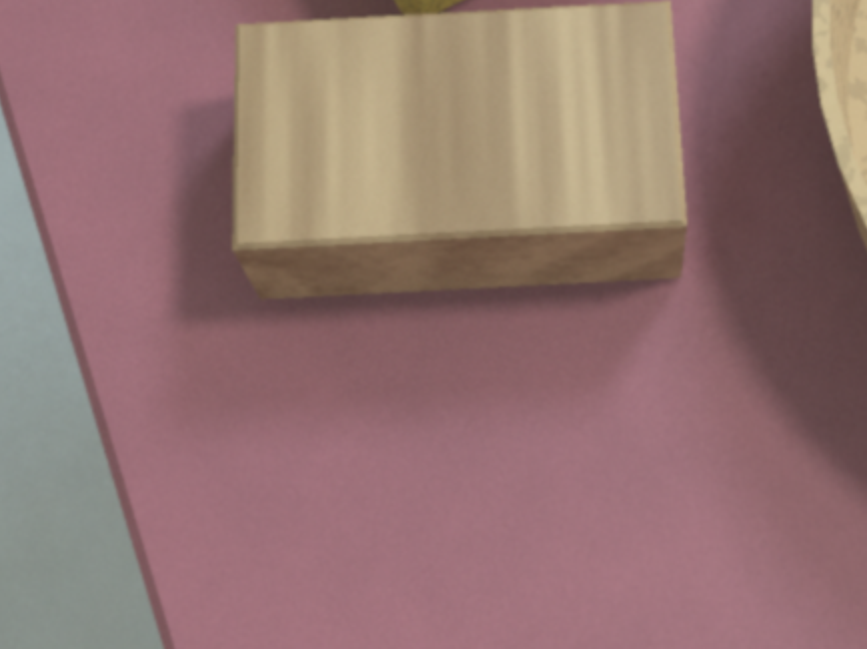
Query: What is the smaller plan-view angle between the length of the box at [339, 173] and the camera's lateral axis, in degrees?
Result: 1
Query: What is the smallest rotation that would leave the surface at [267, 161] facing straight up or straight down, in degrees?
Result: 0
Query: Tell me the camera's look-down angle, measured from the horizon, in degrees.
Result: 73
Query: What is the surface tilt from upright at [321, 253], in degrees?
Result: 1
